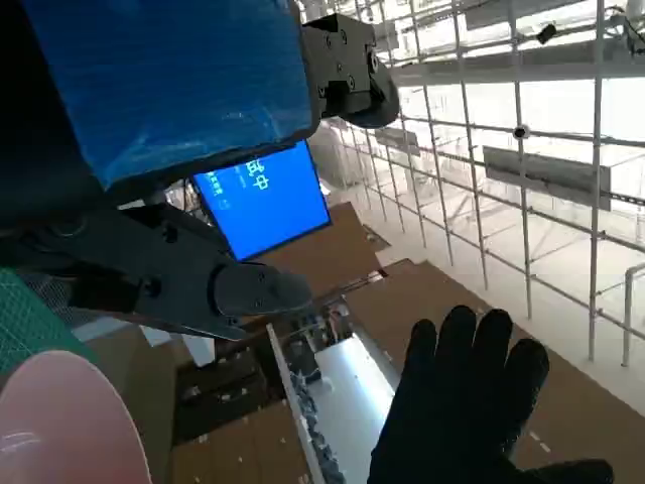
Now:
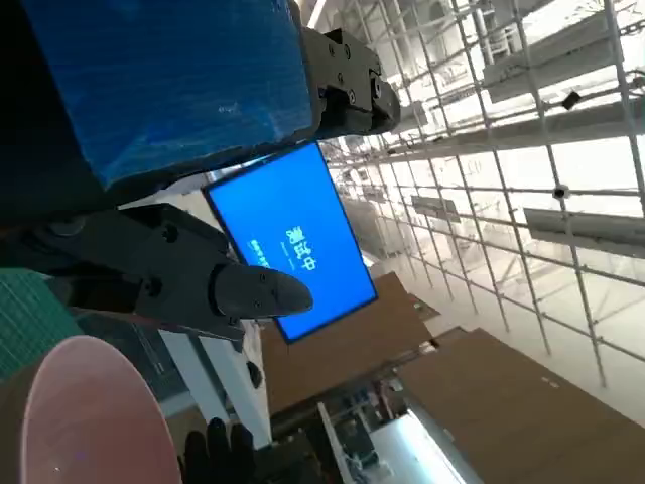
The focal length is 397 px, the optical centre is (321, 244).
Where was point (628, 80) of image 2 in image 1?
[606, 17]
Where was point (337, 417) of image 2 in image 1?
[284, 338]
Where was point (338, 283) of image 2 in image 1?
[291, 205]
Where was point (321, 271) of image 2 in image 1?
[276, 193]
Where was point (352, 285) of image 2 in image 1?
[306, 212]
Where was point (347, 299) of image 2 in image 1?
[299, 223]
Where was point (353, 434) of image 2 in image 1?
[299, 353]
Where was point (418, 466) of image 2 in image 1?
[358, 383]
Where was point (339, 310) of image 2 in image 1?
[290, 233]
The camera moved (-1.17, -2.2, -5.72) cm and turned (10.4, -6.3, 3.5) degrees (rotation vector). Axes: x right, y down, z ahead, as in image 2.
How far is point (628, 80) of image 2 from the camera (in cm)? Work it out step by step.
Match in image 1: (606, 17)
Lens distortion: small
With the camera's turn undone = (606, 17) rotated by (-10.4, 6.3, -3.5) degrees = (635, 73)
Disparity in x = 635 - 628 = 7 px, too small to triangulate
Estimated depth ≈ 223.8 cm
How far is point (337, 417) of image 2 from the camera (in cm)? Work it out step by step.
Match in image 1: (284, 338)
Lens distortion: small
With the camera's turn undone = (284, 338) rotated by (-10.4, 6.3, -3.5) degrees = (335, 419)
Disparity in x = 335 - 337 = -2 px, too small to triangulate
Estimated depth ≈ 335.1 cm
